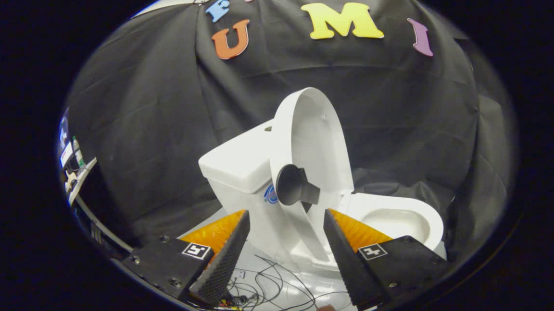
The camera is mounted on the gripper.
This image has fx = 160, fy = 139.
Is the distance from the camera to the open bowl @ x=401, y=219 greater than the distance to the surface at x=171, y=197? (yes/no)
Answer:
No.
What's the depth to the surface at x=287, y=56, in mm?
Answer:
728 millimetres.
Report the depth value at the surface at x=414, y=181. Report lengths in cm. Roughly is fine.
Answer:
83 centimetres.
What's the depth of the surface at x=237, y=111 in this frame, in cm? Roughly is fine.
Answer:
108 centimetres.
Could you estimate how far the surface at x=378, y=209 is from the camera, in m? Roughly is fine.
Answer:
0.39 metres.
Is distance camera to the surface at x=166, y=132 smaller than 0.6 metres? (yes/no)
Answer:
No.
